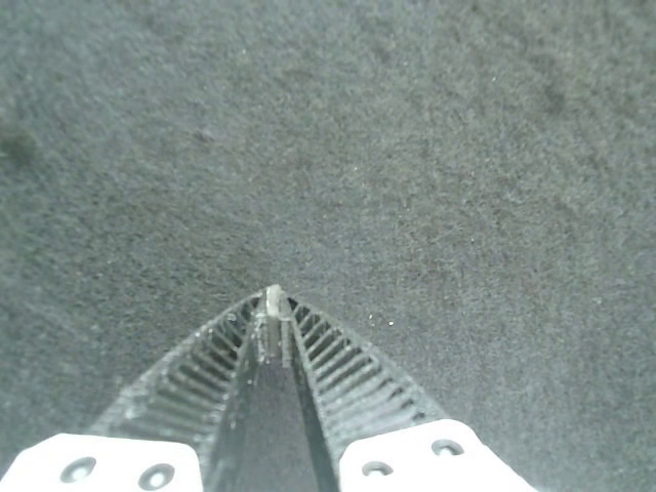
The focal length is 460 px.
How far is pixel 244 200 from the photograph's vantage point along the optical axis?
0.141m

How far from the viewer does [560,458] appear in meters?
0.160

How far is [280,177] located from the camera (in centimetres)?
14.2

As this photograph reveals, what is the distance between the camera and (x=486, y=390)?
15.5cm

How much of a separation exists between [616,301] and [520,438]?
0.186ft

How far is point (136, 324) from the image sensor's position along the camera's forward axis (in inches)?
5.36

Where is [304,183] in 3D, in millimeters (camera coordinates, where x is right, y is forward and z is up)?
(-4, 143, 17)

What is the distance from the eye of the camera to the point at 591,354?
0.522 ft

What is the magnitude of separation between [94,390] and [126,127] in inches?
2.97

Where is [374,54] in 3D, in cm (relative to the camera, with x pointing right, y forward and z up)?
(1.8, 14.4, 5.7)

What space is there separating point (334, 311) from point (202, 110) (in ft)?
0.240

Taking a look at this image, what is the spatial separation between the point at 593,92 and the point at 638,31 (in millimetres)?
26

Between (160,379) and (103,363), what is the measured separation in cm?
5.3

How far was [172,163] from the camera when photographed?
0.137 meters

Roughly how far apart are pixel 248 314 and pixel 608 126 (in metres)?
0.133

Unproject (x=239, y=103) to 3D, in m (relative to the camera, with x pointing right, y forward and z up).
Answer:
(-0.023, 0.139, 0.040)

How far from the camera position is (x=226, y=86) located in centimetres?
13.8

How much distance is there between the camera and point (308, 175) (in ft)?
0.470
